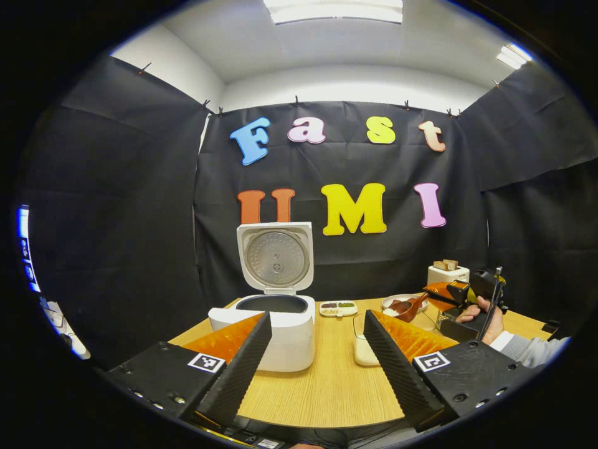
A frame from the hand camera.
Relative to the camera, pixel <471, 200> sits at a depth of 31.9 inches.
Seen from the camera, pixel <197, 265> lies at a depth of 38.6 inches.
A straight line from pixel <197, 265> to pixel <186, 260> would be 3.2 inches long.
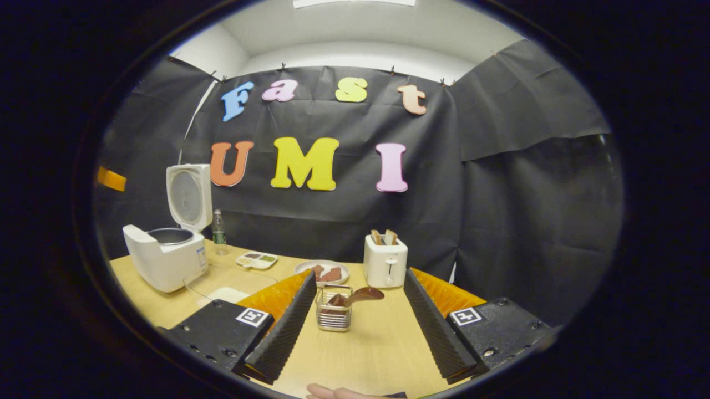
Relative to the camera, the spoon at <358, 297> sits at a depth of 11.4 inches.
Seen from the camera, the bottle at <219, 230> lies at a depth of 23.5 inches.
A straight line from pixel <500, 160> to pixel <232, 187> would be 55.5 inches long.
